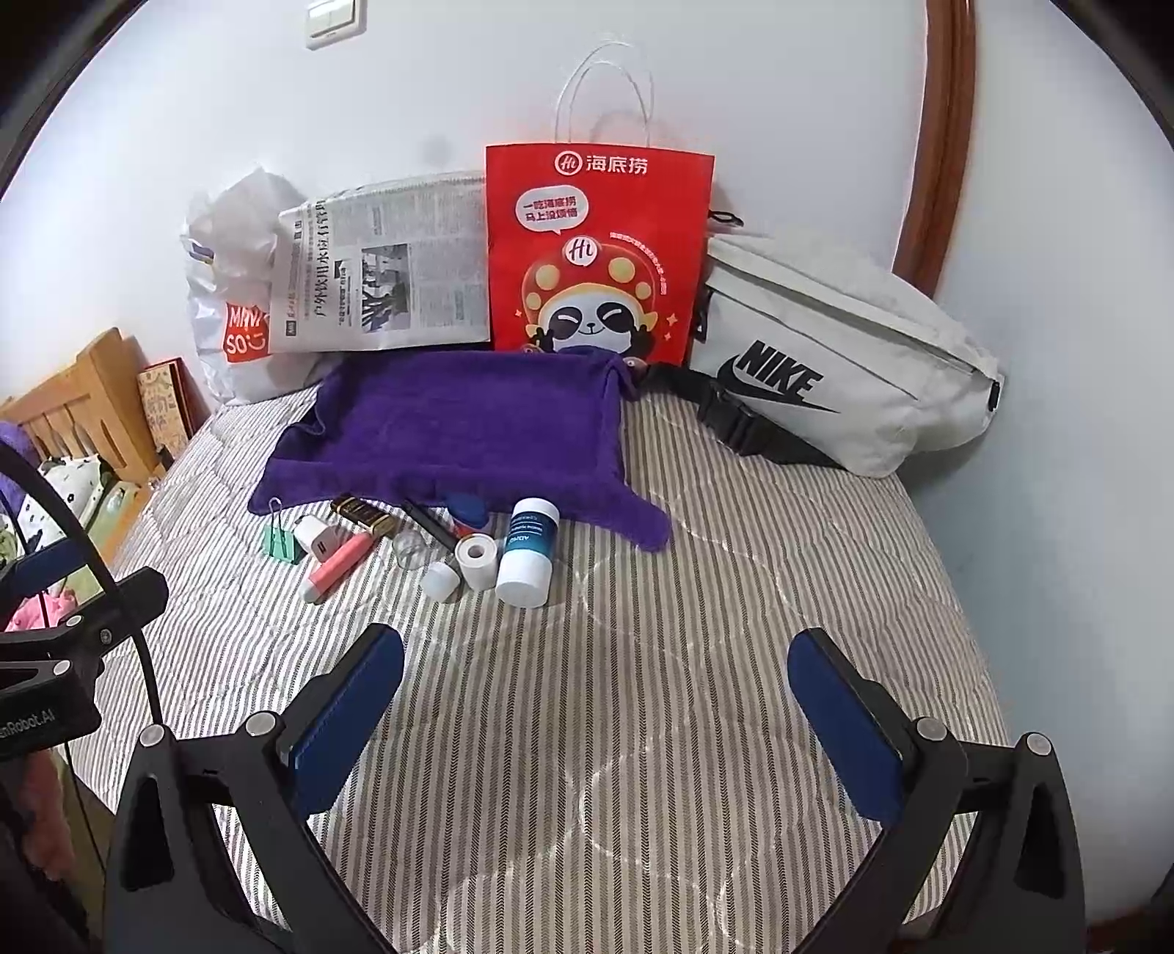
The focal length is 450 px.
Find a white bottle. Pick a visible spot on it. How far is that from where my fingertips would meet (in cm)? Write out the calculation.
Where the fingertips would meet: at (600, 623), depth ≈ 12.9 cm
White bottle: at (525, 551), depth ≈ 29.8 cm
Forward = object depth − fingertip depth = 29.8 − 12.9 = 16.9 cm
Right of the fingertips ≈ -4.9 cm
Down from the fingertips ≈ -0.2 cm
Total distance = √(forward² + right² + down²) = √(16.9² + (-4.9)² + (-0.2)²) = 17.6 cm
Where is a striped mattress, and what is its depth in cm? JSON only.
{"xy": [660, 696], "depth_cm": 26.1}
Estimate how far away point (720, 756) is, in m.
0.23
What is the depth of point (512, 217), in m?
0.39
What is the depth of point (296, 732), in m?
0.06
